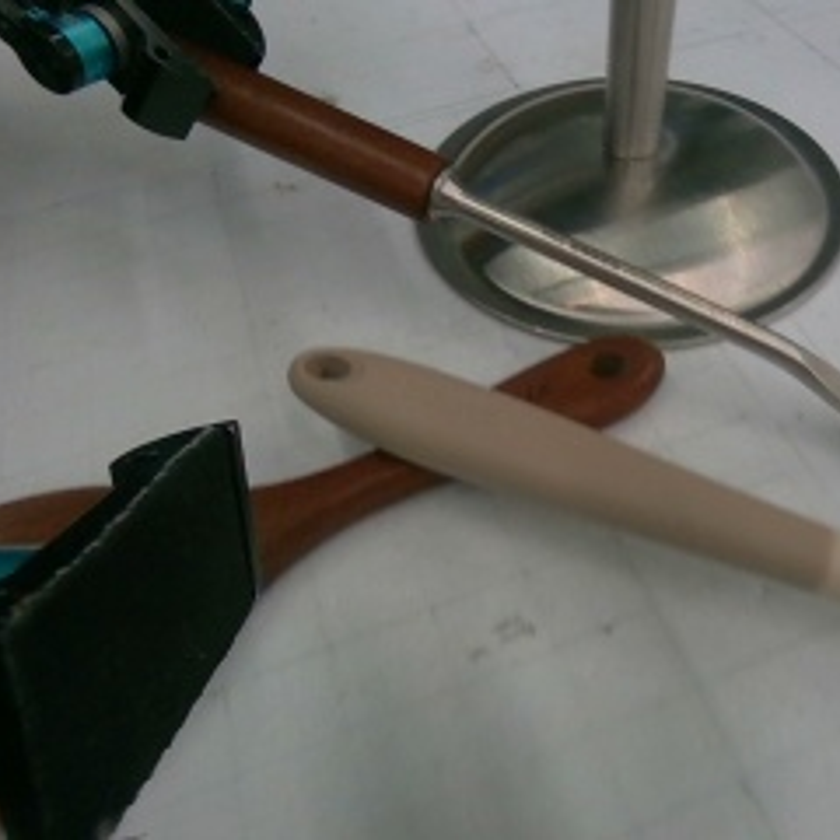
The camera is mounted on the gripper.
- Cutting the print down the middle and keeping only the right piece, would you still have most of the brown handle at x=267, y=113?
A) yes
B) no
- B
- Suppose the brown handle at x=267, y=113 stays put and the beige handle at x=453, y=428 gets nudged away from it. Seen from the camera, does the beige handle at x=453, y=428 slide right or left?
A) right
B) left
- A
